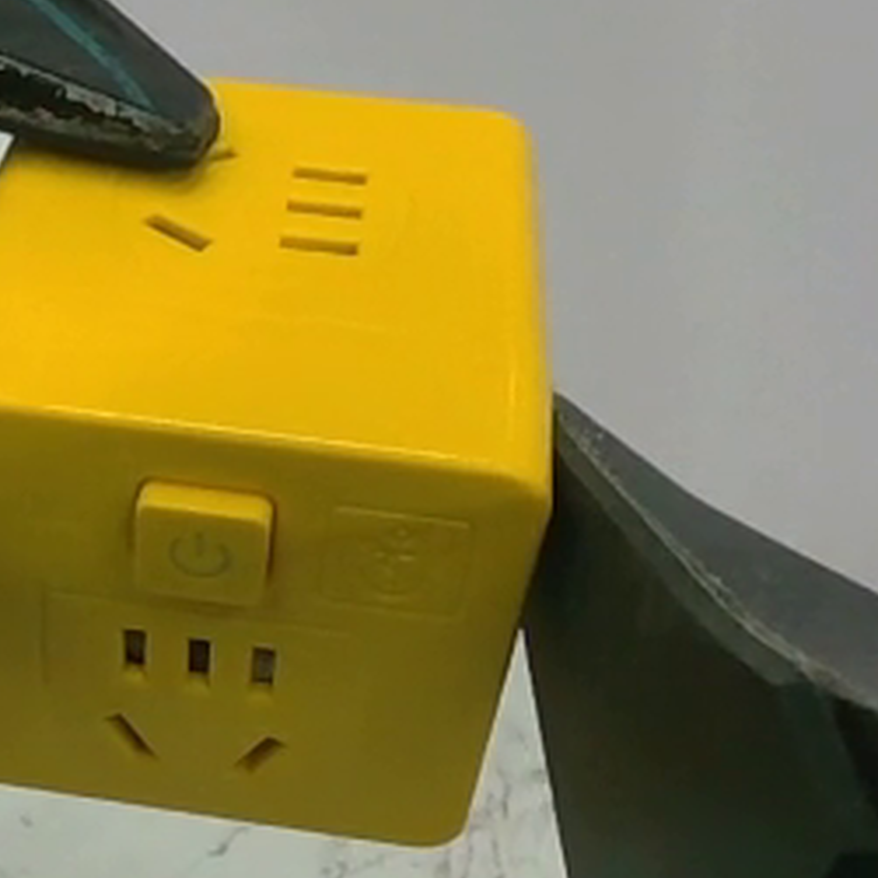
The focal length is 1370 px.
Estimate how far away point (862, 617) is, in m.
0.087
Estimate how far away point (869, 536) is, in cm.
63.4
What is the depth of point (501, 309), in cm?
13.0
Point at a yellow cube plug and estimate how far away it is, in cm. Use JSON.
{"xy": [218, 414], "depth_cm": 11.7}
